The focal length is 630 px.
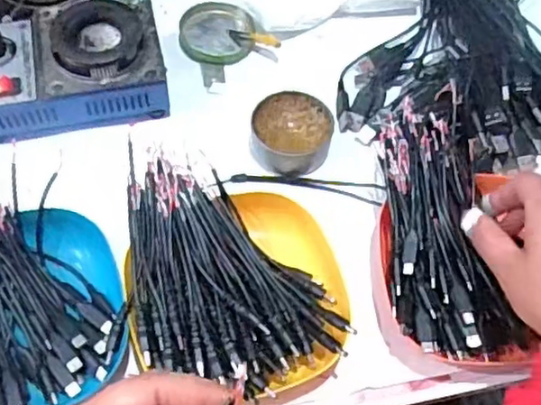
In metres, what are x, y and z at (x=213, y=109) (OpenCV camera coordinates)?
(-0.047, -0.076, 0.519)

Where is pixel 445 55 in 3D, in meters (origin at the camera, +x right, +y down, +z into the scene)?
(0.143, -0.120, 0.515)

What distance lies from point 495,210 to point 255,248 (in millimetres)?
166

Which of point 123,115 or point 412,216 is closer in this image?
point 412,216

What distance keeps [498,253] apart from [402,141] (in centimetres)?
11.1

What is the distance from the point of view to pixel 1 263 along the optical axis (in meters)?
0.425

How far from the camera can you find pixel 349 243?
0.467 metres

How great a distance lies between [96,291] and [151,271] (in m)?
0.051

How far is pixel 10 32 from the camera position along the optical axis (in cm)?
50.1

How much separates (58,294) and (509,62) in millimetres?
392

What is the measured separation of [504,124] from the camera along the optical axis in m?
0.482

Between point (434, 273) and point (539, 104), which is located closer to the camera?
point (434, 273)

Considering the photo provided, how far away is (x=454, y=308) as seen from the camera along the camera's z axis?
41.0 centimetres

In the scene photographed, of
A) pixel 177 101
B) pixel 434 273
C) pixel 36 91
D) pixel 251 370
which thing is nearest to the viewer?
pixel 251 370

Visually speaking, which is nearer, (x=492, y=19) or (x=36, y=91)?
(x=36, y=91)

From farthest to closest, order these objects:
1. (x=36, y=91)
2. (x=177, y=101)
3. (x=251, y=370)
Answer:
1. (x=177, y=101)
2. (x=36, y=91)
3. (x=251, y=370)

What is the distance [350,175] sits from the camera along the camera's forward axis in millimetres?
495

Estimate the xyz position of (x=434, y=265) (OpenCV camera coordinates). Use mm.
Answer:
(109, 42, 419)

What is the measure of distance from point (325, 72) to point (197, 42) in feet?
0.378

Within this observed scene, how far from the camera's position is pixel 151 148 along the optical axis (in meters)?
0.439

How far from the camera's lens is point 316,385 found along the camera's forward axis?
41.2 centimetres

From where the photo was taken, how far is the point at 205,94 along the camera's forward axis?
53.1 cm

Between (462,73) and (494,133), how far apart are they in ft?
0.184
